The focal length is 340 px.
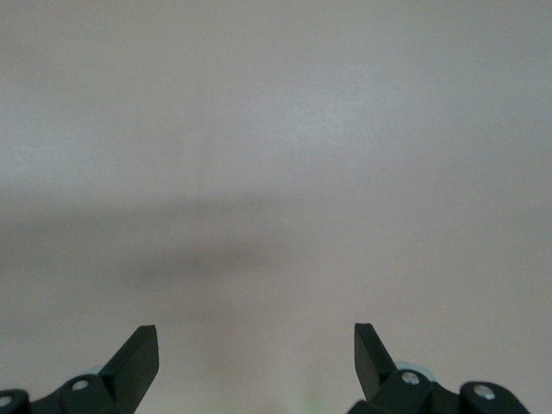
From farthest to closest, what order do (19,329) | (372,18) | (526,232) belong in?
(19,329) → (526,232) → (372,18)

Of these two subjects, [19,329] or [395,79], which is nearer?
[395,79]

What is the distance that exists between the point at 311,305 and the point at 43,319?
52.1 centimetres

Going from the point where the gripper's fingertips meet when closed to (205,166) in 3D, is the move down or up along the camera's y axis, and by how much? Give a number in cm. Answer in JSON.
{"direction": "up", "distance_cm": 13.5}

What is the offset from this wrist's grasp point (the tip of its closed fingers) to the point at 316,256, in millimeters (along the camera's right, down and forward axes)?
(81, 29, 454)

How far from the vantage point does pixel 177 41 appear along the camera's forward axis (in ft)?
1.820

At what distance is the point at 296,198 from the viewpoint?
60.0 centimetres

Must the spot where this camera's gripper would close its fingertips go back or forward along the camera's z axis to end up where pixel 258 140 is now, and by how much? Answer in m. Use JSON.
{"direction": "forward", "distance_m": 0.418}

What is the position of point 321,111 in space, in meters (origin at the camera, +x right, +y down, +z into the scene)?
(0.074, -0.166, 0.573)

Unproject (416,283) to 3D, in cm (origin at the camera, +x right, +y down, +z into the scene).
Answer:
(26.0, 14.1, 62.6)

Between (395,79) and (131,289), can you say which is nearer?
(395,79)

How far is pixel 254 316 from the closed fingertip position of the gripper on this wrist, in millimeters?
499

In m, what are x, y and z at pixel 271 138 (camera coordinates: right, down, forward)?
(-0.012, -0.122, 0.582)

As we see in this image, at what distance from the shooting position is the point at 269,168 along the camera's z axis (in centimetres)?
59.1

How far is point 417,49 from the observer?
55.4 cm

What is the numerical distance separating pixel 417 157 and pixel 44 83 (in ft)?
2.164

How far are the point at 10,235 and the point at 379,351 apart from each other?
727 mm

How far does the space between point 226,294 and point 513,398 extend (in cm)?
57.4

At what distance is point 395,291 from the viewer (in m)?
0.628

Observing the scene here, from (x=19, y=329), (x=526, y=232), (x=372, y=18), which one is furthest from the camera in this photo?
(x=19, y=329)

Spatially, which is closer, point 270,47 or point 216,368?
point 270,47

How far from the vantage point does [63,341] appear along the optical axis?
2.131 feet

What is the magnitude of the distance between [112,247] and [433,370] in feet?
2.182

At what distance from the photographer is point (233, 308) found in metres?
0.636

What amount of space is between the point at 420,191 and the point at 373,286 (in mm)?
195

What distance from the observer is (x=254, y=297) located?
2.073 ft

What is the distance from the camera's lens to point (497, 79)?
56.1 centimetres
